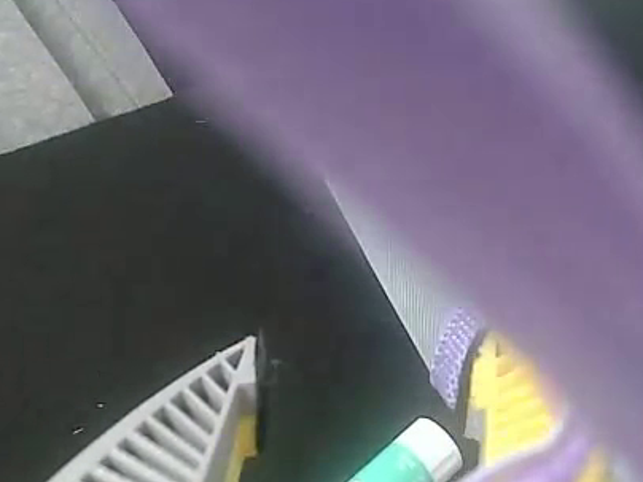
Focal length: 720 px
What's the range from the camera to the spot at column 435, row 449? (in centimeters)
About 22.6 cm.
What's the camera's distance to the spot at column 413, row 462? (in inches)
About 8.8 in.
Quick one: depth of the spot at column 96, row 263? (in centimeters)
About 35.9 cm.
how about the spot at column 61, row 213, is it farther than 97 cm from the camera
No.
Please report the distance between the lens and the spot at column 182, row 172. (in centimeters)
About 41.4 cm.
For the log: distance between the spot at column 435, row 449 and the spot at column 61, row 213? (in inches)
About 10.3 in.
